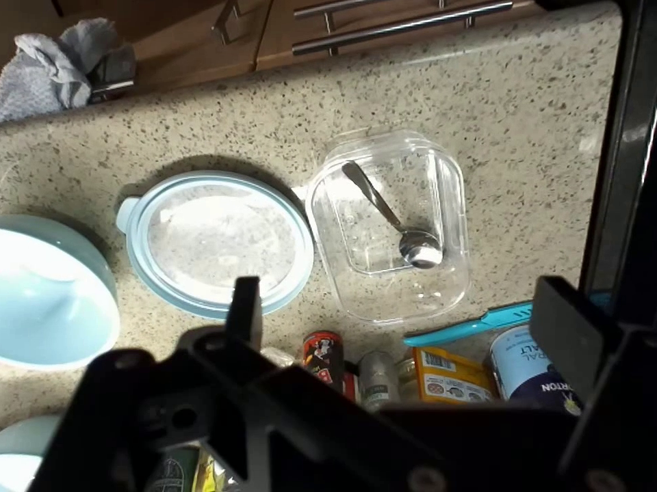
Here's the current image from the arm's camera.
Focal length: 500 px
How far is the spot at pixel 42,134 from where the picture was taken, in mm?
around 433 mm
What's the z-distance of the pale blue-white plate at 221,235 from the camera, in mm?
around 499 mm
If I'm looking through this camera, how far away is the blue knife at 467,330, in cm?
around 59.2 cm
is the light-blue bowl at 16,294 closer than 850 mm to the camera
yes
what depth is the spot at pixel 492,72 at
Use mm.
around 411 mm
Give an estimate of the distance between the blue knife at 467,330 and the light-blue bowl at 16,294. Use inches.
around 19.4 in
